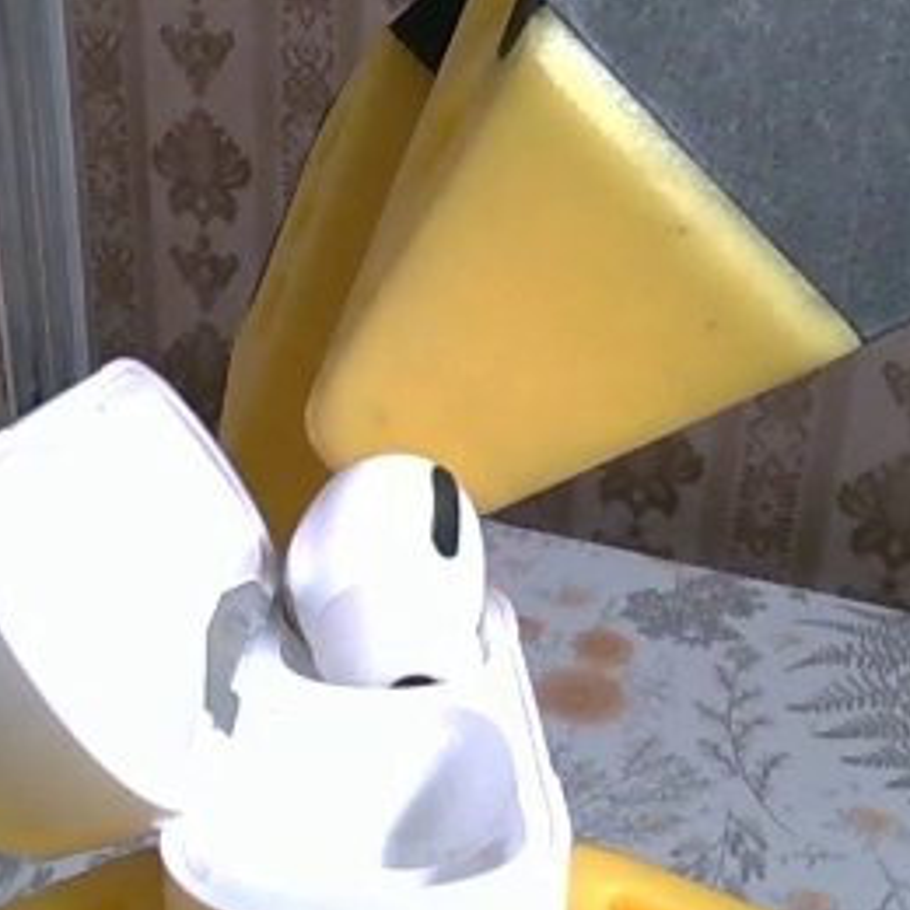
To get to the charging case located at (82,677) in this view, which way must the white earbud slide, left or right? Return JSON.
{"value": "left"}
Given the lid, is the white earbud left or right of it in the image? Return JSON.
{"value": "right"}
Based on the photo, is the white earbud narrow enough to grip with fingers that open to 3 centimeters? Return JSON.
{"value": true}
